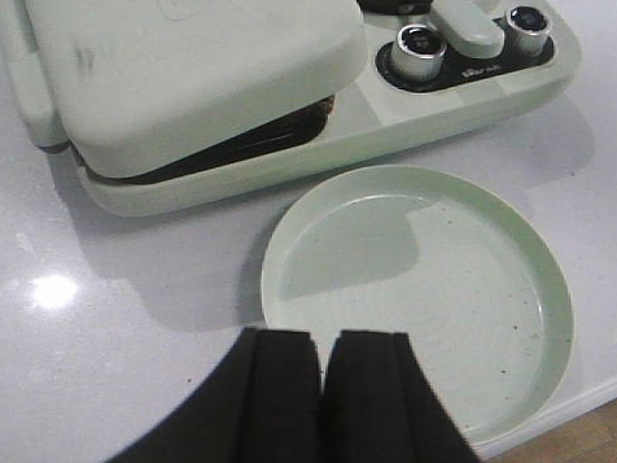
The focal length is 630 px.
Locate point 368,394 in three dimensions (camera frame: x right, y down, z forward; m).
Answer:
(0.009, 0.024, 0.093)

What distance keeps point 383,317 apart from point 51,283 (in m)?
0.195

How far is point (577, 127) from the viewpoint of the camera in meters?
0.483

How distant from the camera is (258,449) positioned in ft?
0.265

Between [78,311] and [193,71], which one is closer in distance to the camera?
[193,71]

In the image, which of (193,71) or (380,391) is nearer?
(380,391)

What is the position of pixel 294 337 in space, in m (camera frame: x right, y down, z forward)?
(-0.002, 0.019, 0.111)

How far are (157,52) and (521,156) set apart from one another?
272mm

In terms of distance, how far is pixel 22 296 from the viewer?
0.370 meters

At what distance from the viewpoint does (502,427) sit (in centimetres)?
33.8

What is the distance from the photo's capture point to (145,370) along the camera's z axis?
35.2 cm

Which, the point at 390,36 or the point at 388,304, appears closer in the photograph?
the point at 388,304

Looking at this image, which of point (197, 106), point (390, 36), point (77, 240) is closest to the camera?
point (197, 106)

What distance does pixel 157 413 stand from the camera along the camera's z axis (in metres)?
0.339

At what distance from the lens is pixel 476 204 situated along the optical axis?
42.1cm

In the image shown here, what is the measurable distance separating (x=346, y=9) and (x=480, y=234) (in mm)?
173

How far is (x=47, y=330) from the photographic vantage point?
1.182 ft

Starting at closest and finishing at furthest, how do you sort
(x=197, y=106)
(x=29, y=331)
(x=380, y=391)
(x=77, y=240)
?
(x=380, y=391)
(x=197, y=106)
(x=29, y=331)
(x=77, y=240)

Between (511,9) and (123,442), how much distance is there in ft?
1.271

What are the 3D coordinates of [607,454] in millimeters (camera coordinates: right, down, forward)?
(526, 393, 1114)

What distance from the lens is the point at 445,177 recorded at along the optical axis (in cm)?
41.9

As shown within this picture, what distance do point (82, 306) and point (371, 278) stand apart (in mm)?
170

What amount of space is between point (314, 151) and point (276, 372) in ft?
0.945
